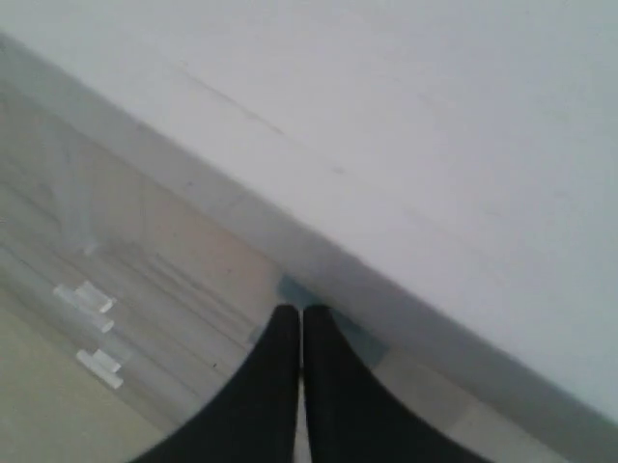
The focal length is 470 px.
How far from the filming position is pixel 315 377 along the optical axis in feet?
0.283

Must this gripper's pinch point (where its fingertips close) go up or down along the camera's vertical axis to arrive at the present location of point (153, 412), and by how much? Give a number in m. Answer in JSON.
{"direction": "down", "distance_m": 0.086}

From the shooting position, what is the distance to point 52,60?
10.2 cm

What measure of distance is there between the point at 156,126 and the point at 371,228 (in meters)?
0.048

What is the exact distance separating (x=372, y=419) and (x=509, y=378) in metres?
0.032

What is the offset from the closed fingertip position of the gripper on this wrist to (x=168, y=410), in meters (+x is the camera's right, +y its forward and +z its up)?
(-0.080, 0.159, -0.084)

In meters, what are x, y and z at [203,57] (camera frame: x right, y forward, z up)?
(-0.025, 0.114, 0.037)

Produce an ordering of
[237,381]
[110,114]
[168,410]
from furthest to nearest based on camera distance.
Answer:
[168,410] > [110,114] > [237,381]

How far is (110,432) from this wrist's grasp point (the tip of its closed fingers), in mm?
210

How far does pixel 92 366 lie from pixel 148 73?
24.2 cm

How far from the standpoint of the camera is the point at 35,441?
0.261 m

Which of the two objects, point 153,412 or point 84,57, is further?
point 153,412

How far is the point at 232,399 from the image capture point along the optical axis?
75 millimetres

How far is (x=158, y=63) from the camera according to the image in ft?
0.359

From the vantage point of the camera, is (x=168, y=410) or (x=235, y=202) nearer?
(x=235, y=202)

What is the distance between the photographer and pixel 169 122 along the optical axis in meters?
0.098

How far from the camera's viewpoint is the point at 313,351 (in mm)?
93

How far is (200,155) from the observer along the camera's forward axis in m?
0.095

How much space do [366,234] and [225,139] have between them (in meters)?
0.035

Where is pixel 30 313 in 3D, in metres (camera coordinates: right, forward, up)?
(-0.175, 0.303, -0.064)

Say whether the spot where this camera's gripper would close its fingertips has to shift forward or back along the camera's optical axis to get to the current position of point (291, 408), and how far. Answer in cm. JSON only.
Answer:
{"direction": "back", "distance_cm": 4.2}

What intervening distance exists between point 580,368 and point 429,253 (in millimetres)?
32

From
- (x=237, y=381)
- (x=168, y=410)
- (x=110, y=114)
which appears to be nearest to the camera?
(x=237, y=381)

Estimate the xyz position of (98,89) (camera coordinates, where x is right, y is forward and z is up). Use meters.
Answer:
(-0.043, 0.100, 0.026)

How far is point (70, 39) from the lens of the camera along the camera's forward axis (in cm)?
10.8

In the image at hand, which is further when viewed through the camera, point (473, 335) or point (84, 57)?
point (84, 57)
